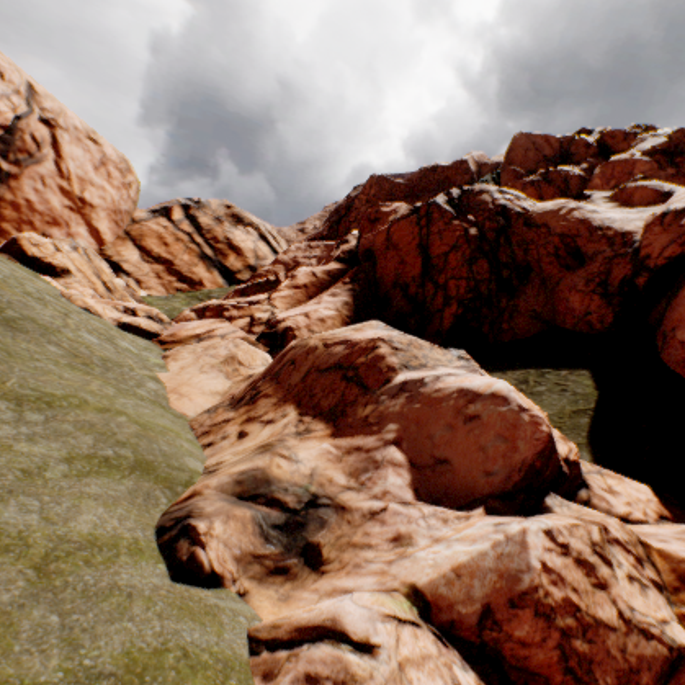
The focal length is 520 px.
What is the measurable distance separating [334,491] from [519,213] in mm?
29258

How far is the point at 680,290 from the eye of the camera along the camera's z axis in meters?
25.3

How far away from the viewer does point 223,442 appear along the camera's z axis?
16578 mm

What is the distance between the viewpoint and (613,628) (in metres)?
9.63

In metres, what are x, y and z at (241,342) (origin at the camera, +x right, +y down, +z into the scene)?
(-4.93, 0.01, 26.07)

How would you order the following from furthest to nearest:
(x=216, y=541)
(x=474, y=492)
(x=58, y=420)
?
(x=58, y=420)
(x=474, y=492)
(x=216, y=541)

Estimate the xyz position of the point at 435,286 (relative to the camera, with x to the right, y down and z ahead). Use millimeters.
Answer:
(6347, -3718, 34893)

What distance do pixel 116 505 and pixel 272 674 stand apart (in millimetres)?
5018

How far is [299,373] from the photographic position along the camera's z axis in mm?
18000

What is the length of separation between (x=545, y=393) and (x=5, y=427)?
21.7m

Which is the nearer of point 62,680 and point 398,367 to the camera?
point 62,680

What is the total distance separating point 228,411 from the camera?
1888 cm

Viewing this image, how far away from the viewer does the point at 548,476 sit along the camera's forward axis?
13.0 meters

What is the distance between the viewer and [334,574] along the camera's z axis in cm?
1087

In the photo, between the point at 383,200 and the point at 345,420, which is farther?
the point at 383,200

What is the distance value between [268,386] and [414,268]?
20.5 m

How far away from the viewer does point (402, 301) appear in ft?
119

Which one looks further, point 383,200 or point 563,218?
point 383,200

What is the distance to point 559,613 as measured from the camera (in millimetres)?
9221

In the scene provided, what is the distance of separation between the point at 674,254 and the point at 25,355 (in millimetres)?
28330

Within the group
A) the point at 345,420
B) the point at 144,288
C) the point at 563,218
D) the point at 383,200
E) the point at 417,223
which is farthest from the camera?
the point at 383,200

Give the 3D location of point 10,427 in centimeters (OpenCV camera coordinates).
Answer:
(-769, 199, 1249)

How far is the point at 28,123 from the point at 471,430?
155 ft
